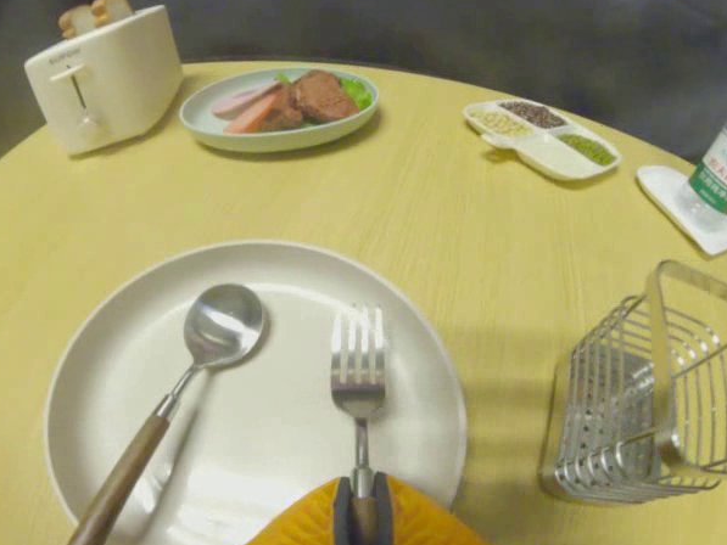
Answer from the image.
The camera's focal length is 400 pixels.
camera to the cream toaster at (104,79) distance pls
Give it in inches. 11.5
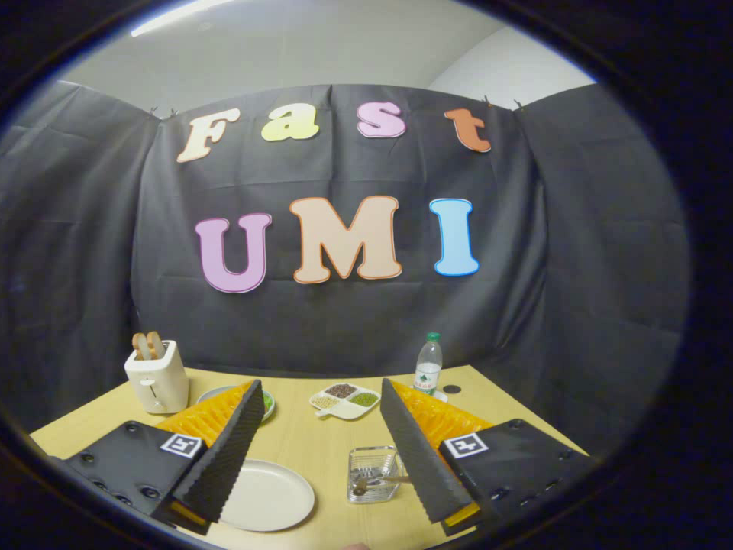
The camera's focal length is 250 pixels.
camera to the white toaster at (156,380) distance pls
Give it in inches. 14.4
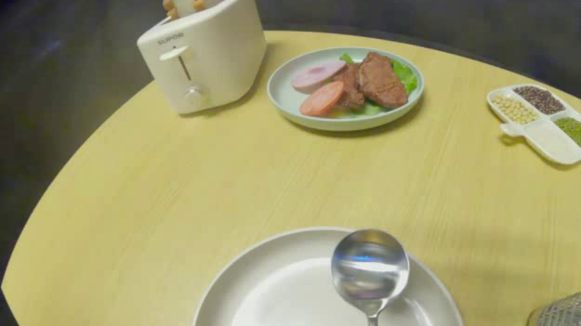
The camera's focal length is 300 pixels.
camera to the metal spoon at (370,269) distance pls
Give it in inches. 6.0
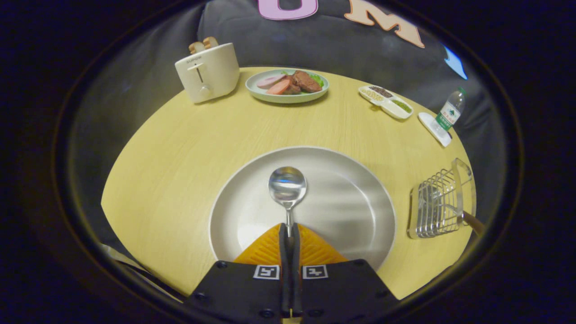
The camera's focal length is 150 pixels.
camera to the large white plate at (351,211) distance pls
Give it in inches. 6.5
